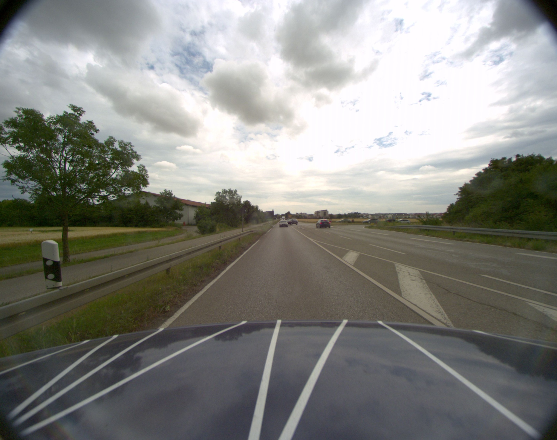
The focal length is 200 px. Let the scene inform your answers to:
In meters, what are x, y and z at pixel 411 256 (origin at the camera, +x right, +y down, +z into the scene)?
(5.36, 1.39, 7.96)

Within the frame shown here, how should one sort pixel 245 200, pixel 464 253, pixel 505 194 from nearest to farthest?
pixel 464 253, pixel 505 194, pixel 245 200

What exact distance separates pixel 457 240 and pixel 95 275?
17.9 m

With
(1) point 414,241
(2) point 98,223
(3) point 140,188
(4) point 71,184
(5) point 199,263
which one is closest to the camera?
(5) point 199,263

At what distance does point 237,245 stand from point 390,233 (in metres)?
14.5

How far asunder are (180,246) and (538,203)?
24976 mm

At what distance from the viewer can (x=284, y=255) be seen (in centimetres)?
901

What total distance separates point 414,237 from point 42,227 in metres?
59.6

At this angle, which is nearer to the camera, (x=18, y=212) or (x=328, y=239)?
(x=328, y=239)

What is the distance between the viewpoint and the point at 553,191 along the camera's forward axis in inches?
500

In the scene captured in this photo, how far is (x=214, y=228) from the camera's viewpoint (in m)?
26.2

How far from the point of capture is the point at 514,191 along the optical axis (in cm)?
1418

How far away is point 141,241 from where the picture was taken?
21252 millimetres

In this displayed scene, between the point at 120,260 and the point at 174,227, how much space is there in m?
34.7

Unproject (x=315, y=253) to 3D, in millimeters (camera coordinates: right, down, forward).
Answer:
(1682, 1486, 9185)

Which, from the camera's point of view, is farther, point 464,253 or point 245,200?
point 245,200

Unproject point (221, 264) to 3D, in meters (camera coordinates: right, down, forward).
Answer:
(-2.04, 1.48, 6.81)

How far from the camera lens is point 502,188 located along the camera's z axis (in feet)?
48.6

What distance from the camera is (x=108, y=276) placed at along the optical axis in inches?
234

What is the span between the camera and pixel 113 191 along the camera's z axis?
355 inches

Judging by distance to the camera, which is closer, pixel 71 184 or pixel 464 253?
pixel 71 184

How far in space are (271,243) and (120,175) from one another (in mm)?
9183

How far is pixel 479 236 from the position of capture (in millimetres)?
13144
